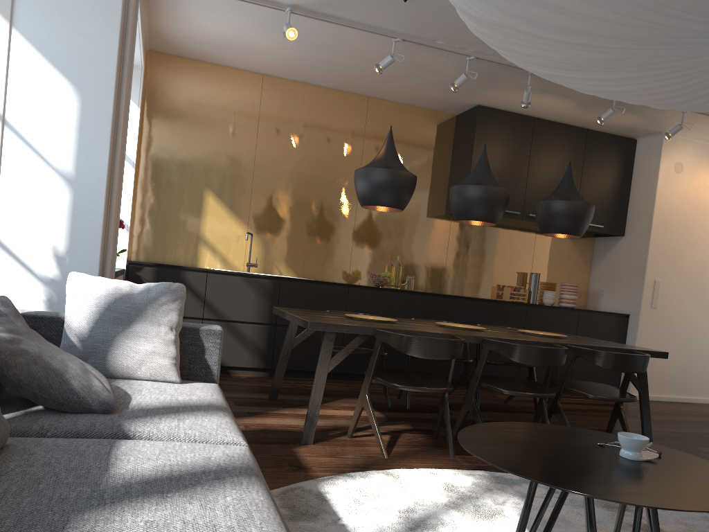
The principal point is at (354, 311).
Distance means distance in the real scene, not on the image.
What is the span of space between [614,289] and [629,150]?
59.3 inches

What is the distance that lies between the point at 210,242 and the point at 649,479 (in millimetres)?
4811

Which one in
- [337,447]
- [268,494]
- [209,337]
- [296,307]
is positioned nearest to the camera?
[268,494]

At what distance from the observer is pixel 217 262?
5.86m

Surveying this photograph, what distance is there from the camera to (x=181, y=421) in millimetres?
1921

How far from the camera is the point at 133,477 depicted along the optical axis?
1355 millimetres

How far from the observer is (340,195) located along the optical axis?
618 centimetres

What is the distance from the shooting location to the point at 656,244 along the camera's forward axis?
21.0 ft

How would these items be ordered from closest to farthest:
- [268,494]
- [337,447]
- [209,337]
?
[268,494]
[209,337]
[337,447]

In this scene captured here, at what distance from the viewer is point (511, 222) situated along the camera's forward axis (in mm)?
6805

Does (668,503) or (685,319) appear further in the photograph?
(685,319)

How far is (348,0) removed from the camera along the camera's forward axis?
411 centimetres

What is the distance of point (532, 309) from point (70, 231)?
454 centimetres

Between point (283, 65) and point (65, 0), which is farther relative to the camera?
point (283, 65)

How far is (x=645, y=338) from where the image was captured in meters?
6.45

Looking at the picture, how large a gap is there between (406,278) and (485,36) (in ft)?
16.6

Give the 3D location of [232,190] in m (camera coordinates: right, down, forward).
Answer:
(-1.16, -1.16, 5.85)

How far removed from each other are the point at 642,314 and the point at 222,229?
439 cm

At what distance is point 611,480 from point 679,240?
570cm

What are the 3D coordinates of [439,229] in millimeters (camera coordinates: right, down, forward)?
(906, -881, 6543)

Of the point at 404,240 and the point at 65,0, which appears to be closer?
the point at 65,0

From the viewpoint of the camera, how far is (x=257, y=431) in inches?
139

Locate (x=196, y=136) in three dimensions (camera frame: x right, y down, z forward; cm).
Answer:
(-147, -164, 571)
